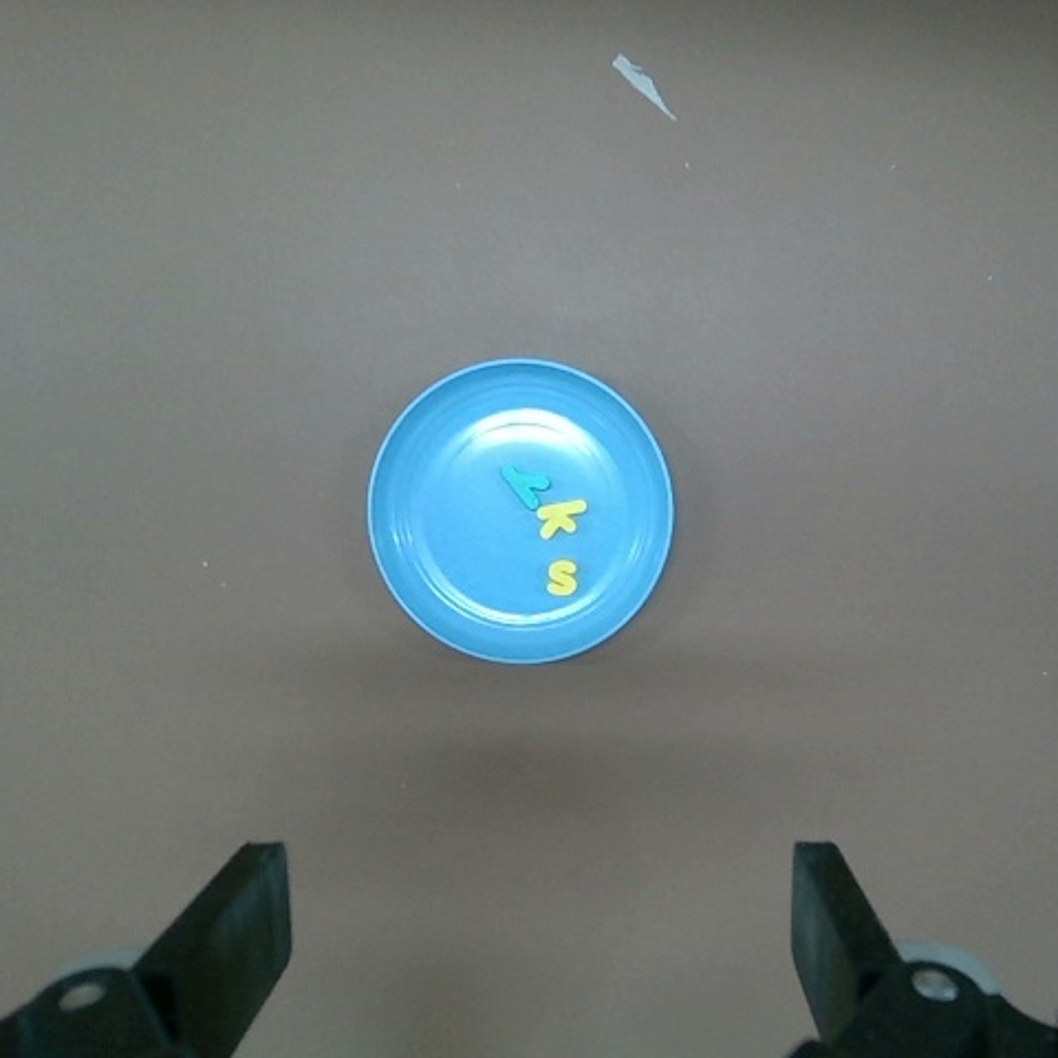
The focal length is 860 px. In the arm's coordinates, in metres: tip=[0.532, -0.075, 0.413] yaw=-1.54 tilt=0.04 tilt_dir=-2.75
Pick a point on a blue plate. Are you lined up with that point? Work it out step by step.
Blue plate: pixel (519, 479)
Where the gripper would land: (573, 553)
Offset right in the image ≈ -0.035 m
Offset up in the image ≈ 0.050 m
Image right, in the arm's axes = (cos(yaw), sin(yaw)) = (cos(-1.54), sin(-1.54)) = (0.031, -1.000)
Image up, in the arm's axes = (-sin(yaw), cos(yaw)) = (1.000, 0.031)
Move = offset right × image right + offset up × image up = -0.035 × (0.031, -1.000) + 0.050 × (1.000, 0.031) = (0.049, 0.037) m
Target = tip + move = (0.532, -0.075) + (0.049, 0.037) = (0.581, -0.038) m
Distance to move = √(0.049² + 0.037²) = 0.061 m
Lined up (within 0.02 m)? 0.061 ≥ 0.02, so no
